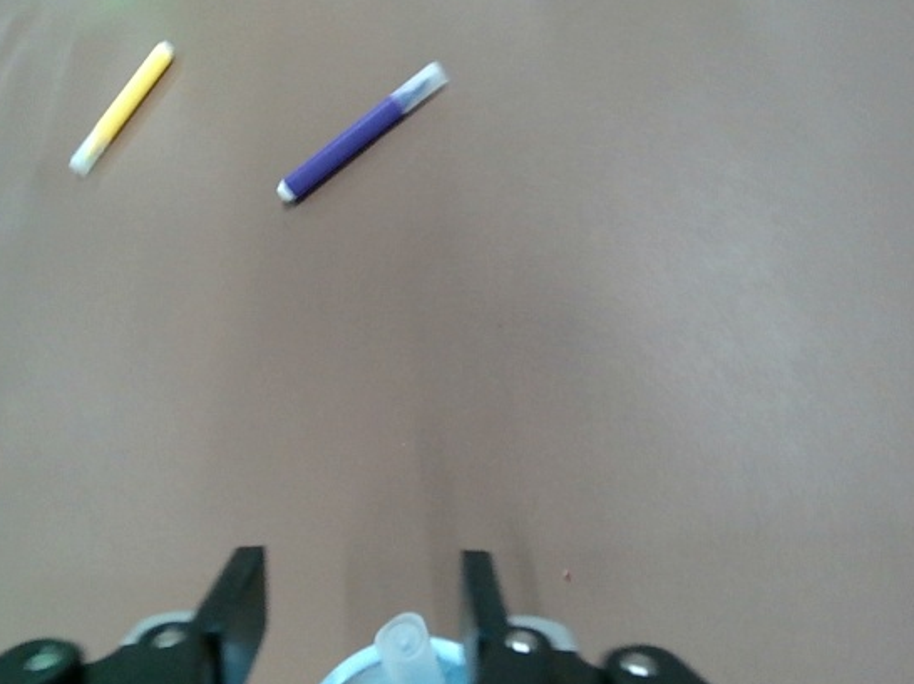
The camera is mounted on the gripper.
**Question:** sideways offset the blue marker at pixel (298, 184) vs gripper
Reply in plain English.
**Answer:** For the blue marker at pixel (298, 184): 0.059m left.

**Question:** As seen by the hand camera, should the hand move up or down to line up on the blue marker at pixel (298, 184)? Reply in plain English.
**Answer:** Shift up, then it points at the blue marker at pixel (298, 184).

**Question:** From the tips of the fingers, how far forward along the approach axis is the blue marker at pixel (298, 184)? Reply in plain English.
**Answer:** Approximately 0.278m.

